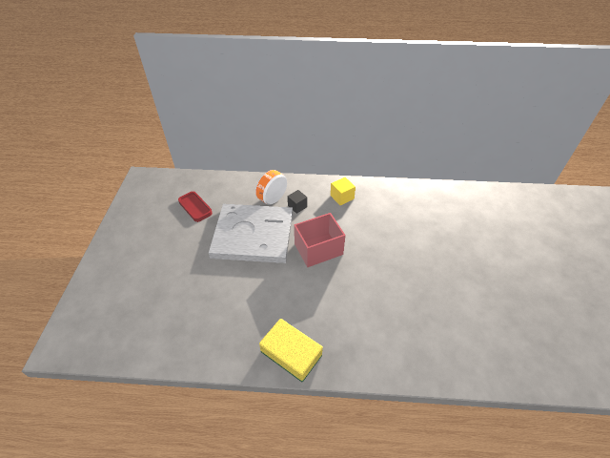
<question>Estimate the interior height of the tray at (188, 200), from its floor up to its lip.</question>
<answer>Approx. 8 millimetres</answer>
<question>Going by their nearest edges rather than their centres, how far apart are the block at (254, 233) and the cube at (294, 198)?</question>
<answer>Approx. 7 millimetres</answer>
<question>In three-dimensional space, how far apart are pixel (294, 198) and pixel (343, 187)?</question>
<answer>Approx. 127 millimetres</answer>
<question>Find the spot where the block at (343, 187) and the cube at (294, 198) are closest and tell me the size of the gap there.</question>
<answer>Approx. 73 millimetres</answer>
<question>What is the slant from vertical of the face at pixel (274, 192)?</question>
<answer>Approx. 0°</answer>
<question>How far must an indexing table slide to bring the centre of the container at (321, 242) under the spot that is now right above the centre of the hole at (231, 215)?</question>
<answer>Approx. 229 millimetres</answer>
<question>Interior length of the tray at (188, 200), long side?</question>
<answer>Approx. 90 millimetres</answer>
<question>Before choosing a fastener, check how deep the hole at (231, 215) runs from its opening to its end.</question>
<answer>Approx. 5 millimetres</answer>
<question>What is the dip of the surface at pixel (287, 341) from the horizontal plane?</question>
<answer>Approx. 0°</answer>
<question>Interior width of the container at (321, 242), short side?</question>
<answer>Approx. 68 millimetres</answer>
